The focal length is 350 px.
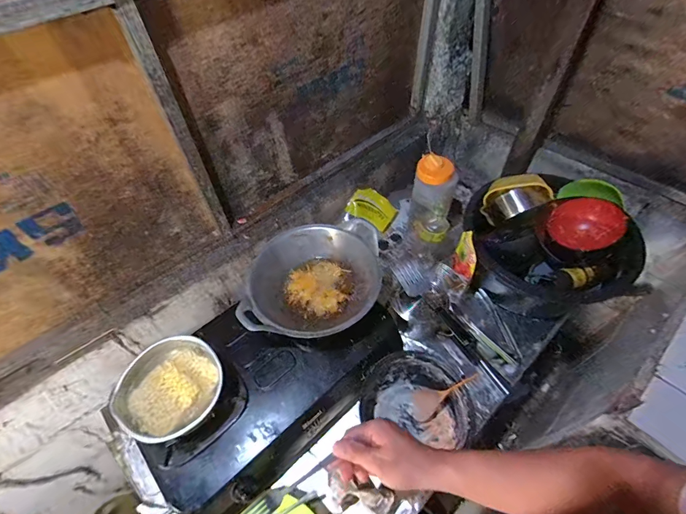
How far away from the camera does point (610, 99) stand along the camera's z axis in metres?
0.953

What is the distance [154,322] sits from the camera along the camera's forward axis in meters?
0.904

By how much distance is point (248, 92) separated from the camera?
0.808 m

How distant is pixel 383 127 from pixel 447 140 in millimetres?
319

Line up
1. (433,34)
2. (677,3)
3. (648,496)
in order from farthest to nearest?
(433,34)
(677,3)
(648,496)

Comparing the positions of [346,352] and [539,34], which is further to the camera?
[539,34]

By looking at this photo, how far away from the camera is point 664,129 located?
36.51 inches

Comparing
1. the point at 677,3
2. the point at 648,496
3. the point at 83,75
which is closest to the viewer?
the point at 648,496

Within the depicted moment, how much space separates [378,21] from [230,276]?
2.691ft

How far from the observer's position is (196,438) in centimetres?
69.6

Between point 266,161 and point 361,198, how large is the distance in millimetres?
353

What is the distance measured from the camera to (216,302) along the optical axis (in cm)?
102.4

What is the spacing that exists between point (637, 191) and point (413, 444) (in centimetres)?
109.7

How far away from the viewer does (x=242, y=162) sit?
898 millimetres

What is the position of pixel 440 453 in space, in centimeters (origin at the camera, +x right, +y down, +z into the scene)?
(11.6, 23.5, 41.3)

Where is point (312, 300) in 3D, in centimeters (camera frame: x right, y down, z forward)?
(-7.6, 10.5, 84.1)

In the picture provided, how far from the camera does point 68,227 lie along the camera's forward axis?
71.7 cm

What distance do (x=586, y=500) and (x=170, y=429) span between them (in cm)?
64.2

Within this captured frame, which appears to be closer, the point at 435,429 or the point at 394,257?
the point at 435,429

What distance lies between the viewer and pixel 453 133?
1.347 m

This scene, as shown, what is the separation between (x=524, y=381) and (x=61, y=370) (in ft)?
5.168

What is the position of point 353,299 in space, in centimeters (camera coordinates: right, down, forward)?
(2.6, 10.3, 83.1)

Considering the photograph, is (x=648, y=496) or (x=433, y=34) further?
(x=433, y=34)
